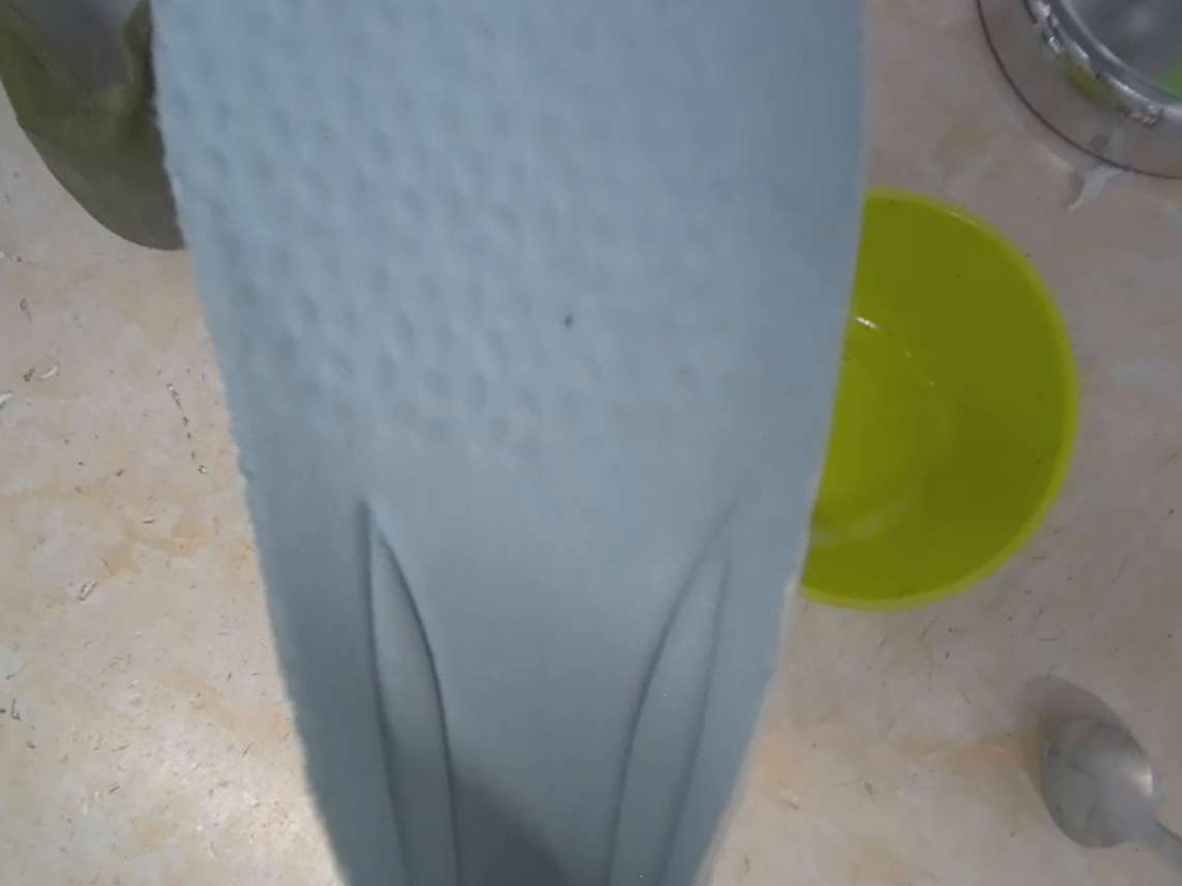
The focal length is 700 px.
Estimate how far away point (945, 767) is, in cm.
24.1
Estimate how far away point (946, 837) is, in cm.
24.0
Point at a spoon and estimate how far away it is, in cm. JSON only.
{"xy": [1093, 778], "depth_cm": 22.3}
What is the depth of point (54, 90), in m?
0.209
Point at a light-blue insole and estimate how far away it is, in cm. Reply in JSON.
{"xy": [513, 316], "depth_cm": 5.6}
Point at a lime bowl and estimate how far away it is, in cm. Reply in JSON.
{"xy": [943, 401], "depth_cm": 23.0}
